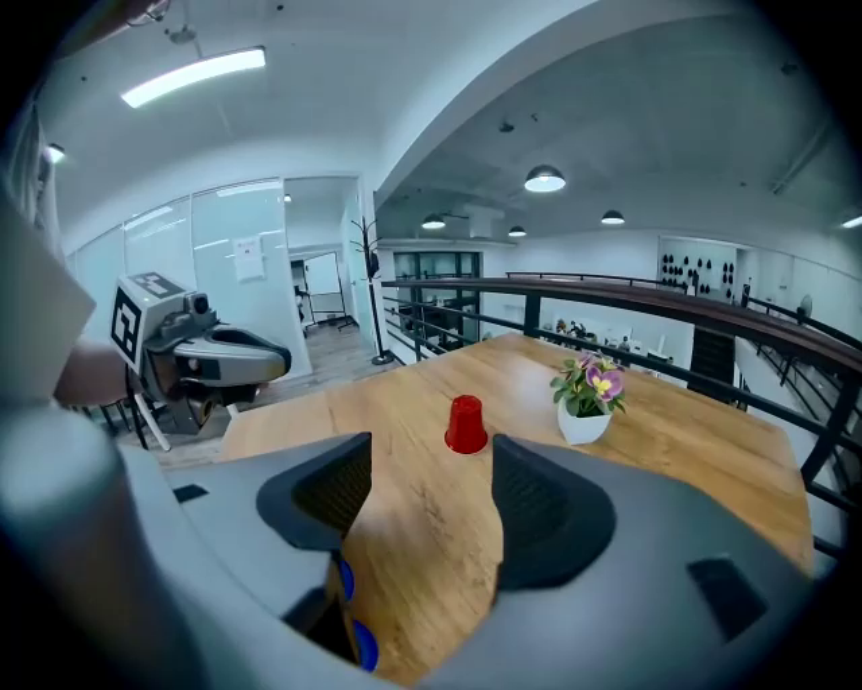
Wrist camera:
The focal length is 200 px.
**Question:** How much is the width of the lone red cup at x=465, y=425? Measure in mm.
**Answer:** about 54 millimeters

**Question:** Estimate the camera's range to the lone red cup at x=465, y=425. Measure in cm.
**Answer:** about 28.8 centimeters

